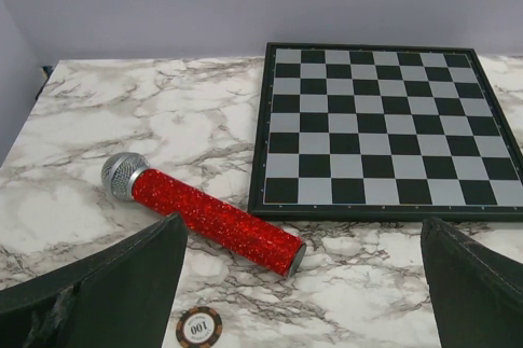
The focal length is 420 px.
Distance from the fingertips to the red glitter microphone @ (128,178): 0.335 metres.
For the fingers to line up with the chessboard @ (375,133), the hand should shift 0.074 metres right.
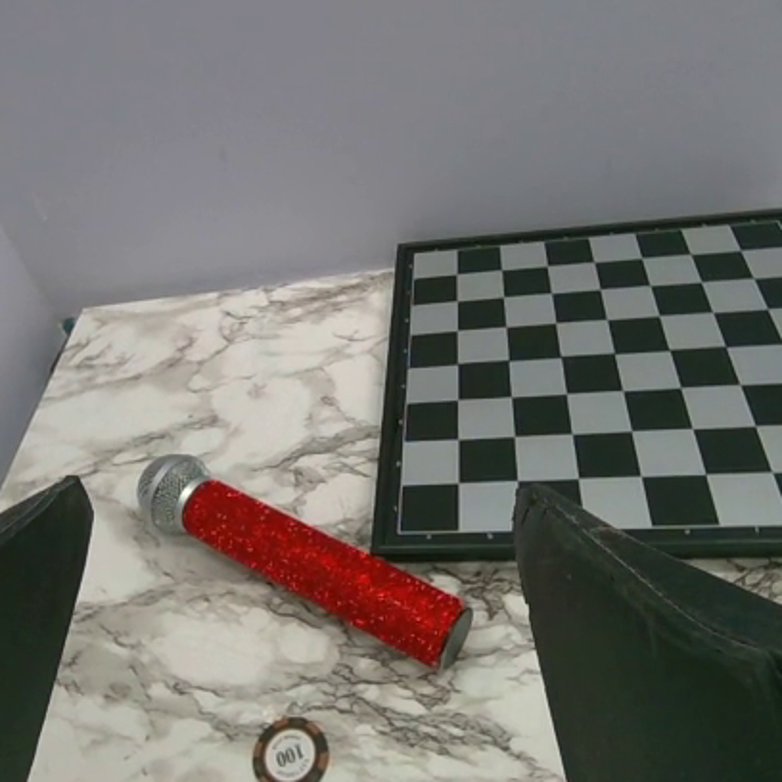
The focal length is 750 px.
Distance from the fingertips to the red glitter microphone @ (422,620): 0.260 metres.
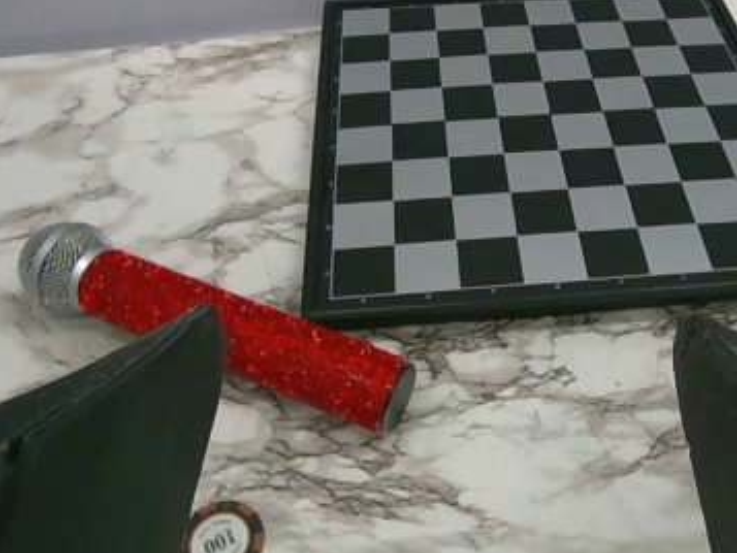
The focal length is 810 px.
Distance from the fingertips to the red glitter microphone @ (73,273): 0.351 metres.
